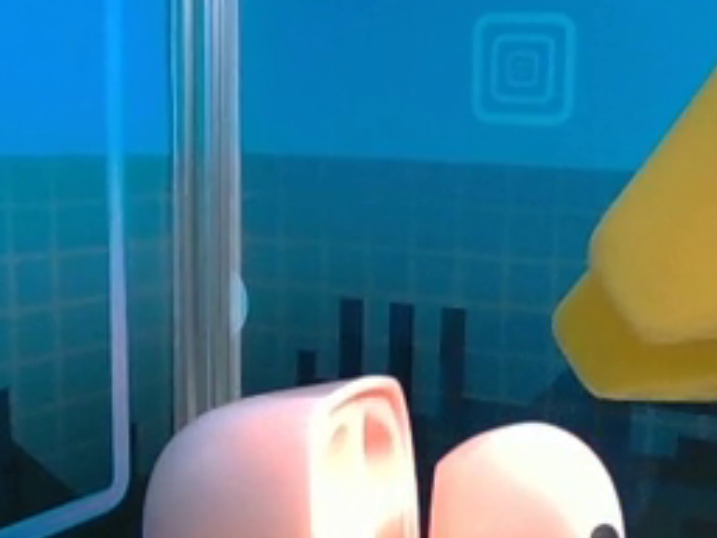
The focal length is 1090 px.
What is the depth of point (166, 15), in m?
0.818
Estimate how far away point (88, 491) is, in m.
0.789
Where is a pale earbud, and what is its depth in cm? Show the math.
Location: (513, 502)
Opposite edges: (431, 497), (621, 514)
Apparent size = √((621 − 431)² + (514 − 497)²) = 191 px
True size ≈ 1.6 cm
Depth = focal length × true size / apparent size = 1090 × 1.6 / 191 = 9.1 cm
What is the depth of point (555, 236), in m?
0.765
